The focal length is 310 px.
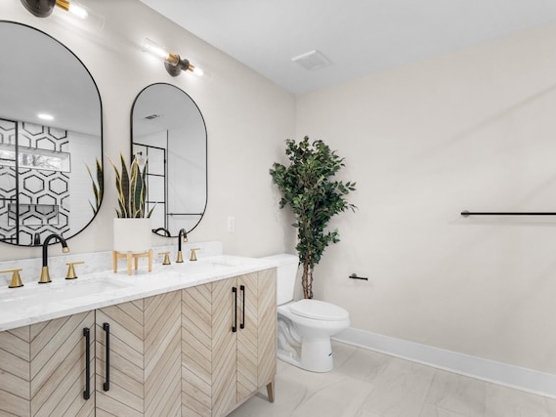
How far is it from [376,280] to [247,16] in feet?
7.38

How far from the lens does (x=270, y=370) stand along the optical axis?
1913 millimetres

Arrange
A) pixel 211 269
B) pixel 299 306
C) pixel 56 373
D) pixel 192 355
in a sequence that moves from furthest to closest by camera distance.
pixel 299 306 → pixel 211 269 → pixel 192 355 → pixel 56 373

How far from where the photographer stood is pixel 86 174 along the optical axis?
5.07ft

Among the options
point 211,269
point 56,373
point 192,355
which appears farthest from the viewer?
point 211,269

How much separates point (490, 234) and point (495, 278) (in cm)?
31

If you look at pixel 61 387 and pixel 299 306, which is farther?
pixel 299 306

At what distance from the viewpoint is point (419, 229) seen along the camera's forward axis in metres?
2.56

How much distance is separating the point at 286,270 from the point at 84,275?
1.52 metres

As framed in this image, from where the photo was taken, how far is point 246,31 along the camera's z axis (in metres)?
2.11

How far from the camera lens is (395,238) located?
8.77 ft

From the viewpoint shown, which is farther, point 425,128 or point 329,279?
point 329,279

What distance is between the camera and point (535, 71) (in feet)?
7.08

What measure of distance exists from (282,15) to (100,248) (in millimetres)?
1729

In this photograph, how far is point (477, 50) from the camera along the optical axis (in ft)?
7.68

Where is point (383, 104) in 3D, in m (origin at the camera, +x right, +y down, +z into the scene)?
(0.91, -0.90, 2.74)

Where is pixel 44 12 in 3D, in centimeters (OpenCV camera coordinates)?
(-106, -89, 139)

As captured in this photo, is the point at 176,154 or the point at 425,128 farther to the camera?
the point at 425,128

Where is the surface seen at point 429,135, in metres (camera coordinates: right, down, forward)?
(1.20, -0.58, 2.53)

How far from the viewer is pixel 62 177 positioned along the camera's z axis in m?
1.47

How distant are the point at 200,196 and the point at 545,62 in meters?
2.46

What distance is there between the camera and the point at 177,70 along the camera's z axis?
199cm

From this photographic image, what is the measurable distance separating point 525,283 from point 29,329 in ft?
8.91
